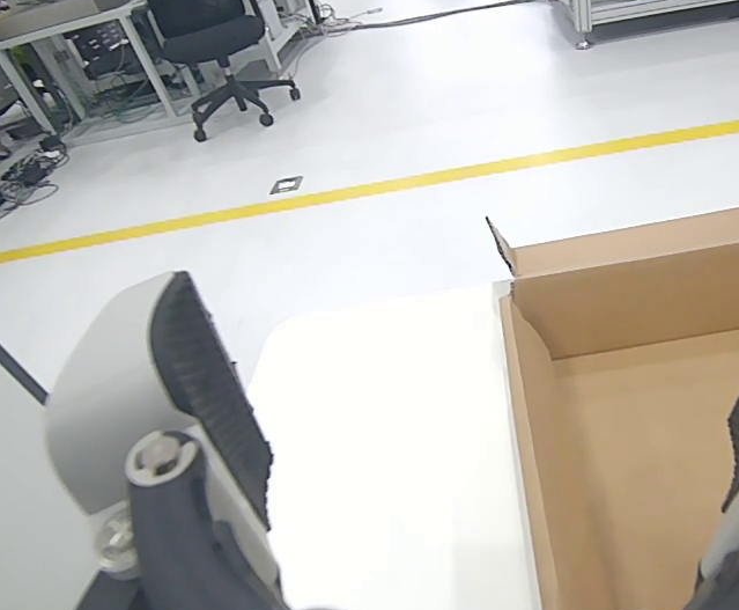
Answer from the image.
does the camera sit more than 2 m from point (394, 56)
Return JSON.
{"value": true}
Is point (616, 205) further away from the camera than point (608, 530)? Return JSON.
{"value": true}
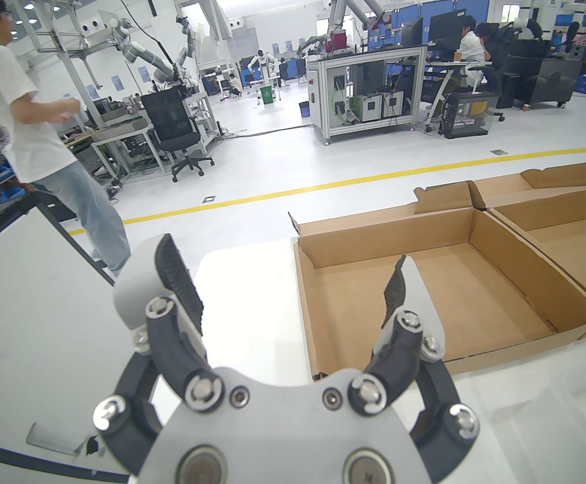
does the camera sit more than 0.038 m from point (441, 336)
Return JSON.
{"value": true}
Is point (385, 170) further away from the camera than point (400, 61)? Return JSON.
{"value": false}
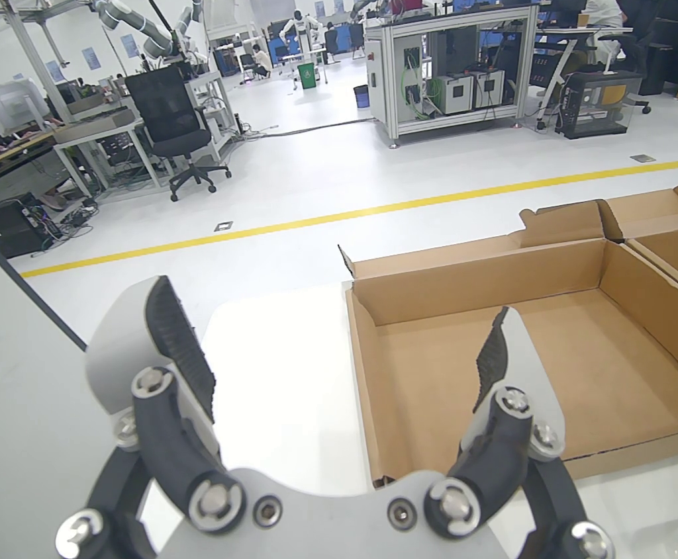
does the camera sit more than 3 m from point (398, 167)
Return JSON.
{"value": false}
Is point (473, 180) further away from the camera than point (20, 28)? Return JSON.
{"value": false}
